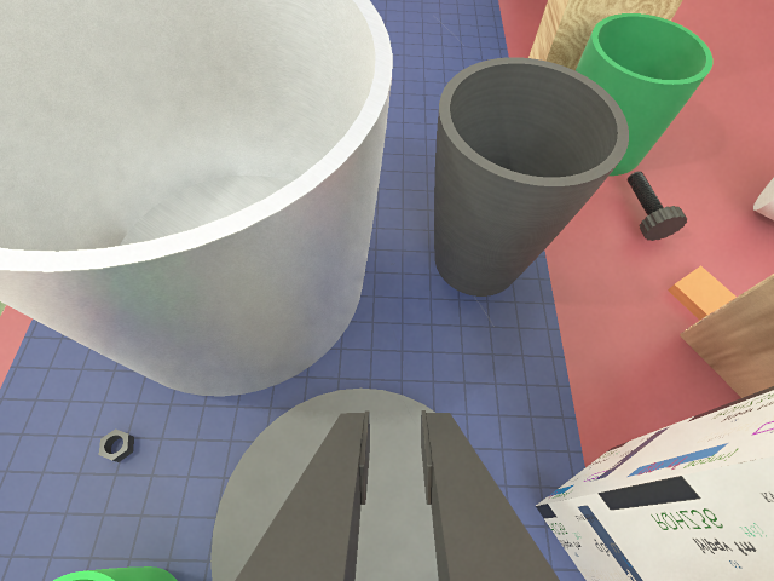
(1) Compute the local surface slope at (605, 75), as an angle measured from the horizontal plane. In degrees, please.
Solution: about 90°
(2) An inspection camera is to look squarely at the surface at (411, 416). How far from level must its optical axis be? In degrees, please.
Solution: about 90°
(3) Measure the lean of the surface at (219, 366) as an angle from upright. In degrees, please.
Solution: about 5°
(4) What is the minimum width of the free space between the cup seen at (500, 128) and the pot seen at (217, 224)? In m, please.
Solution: about 0.018 m
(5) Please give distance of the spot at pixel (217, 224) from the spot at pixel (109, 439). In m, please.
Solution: about 0.122 m
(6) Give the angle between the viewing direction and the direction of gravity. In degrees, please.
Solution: about 30°
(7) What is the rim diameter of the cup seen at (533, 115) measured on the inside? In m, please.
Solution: about 0.053 m
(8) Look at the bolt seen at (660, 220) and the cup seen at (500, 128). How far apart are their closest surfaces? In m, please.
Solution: about 0.061 m
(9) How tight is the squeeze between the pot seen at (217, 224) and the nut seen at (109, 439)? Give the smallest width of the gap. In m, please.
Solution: about 0.020 m
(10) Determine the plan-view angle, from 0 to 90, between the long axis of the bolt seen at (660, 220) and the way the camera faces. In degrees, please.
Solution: about 14°
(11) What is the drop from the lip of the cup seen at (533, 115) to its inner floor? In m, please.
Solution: about 0.080 m
